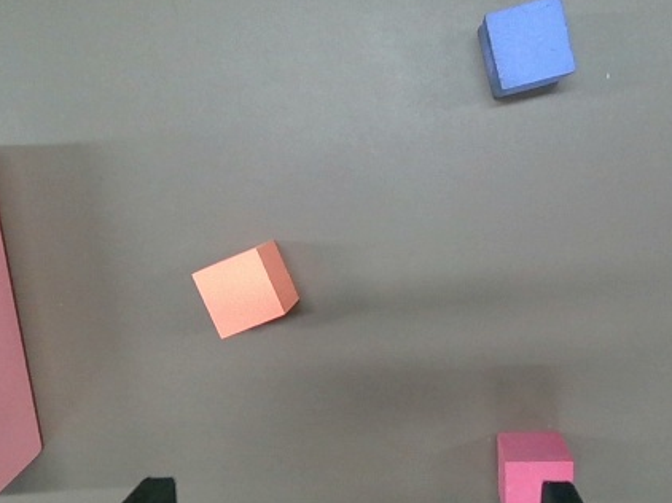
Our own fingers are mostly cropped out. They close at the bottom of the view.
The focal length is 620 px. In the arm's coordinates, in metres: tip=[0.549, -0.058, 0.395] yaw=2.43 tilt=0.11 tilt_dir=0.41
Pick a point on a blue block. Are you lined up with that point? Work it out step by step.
Blue block: pixel (524, 38)
Going straight down, the gripper lands at: (409, 247)
Gap right in the image ≈ 0.093 m
Gap up in the image ≈ 0.169 m
Image right, in the arm's axes = (cos(yaw), sin(yaw)) = (cos(2.43), sin(2.43)) = (-0.757, 0.653)
Image up, in the arm's axes = (-sin(yaw), cos(yaw)) = (-0.653, -0.757)
Move = gap right × image right + gap up × image up = 0.093 × (-0.757, 0.653) + 0.169 × (-0.653, -0.757) = (-0.181, -0.067) m
Target = tip + move = (0.549, -0.058) + (-0.181, -0.067) = (0.368, -0.125) m
Distance to move = √((-0.181)² + (-0.067)²) = 0.193 m
Lined up (within 0.02 m)? 0.193 ≥ 0.02, so no
